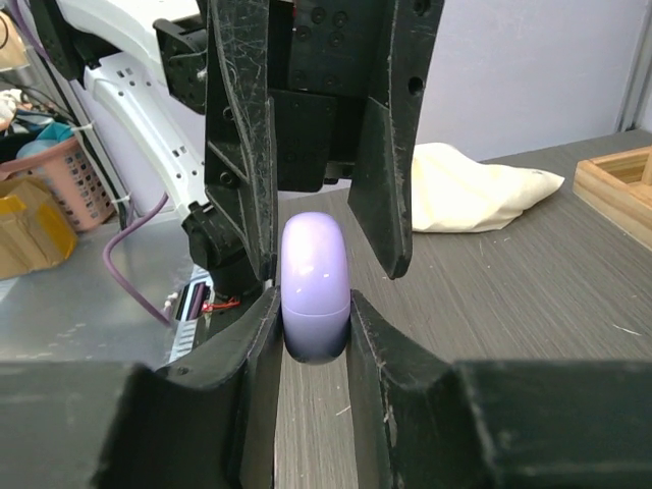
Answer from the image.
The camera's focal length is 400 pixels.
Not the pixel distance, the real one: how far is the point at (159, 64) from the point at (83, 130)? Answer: Looks like 47.9 centimetres.
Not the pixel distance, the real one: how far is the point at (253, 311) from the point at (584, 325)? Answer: Looks like 43.7 centimetres.
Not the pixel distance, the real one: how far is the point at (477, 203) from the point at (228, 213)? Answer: Looks like 47.9 centimetres.
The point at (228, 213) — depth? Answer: Around 18.0 centimetres.
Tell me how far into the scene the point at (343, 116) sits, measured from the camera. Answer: 19.5 centimetres, roughly.
